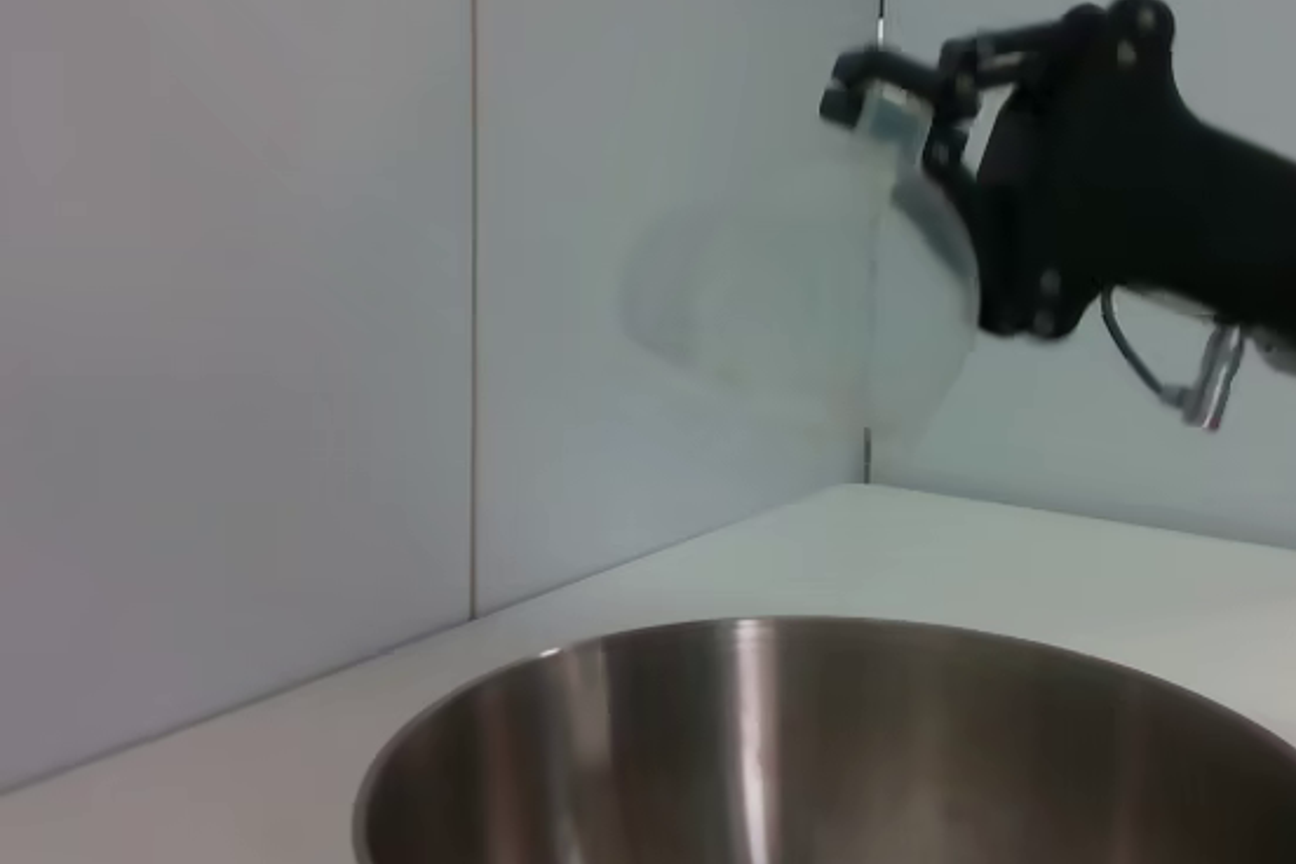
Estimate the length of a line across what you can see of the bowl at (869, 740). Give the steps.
Real size ~ 21.4 cm
Edges: (383, 747), (1292, 747)
Size in the image = 1292 - 383 = 909 px
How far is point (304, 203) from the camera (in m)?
0.60
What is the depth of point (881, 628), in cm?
42.0
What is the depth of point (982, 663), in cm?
40.9
